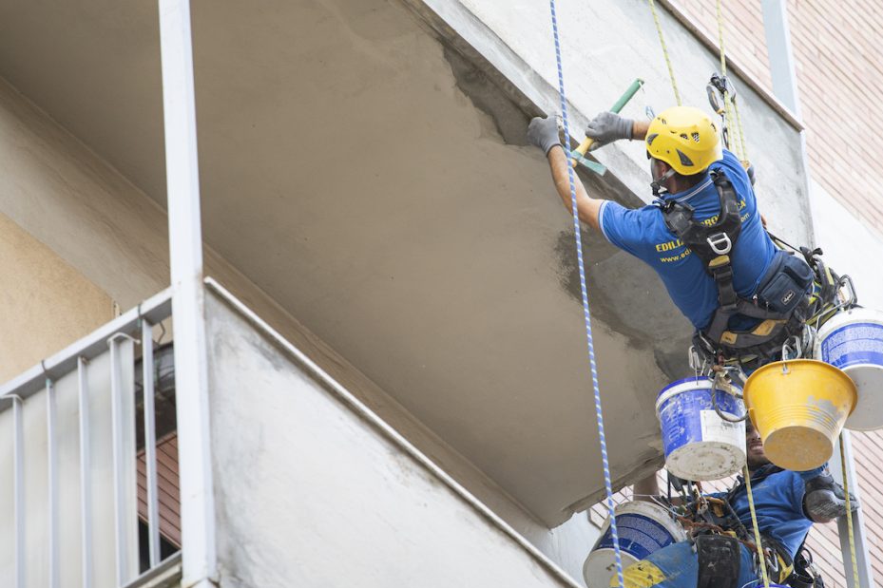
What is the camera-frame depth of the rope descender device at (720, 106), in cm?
1778.1
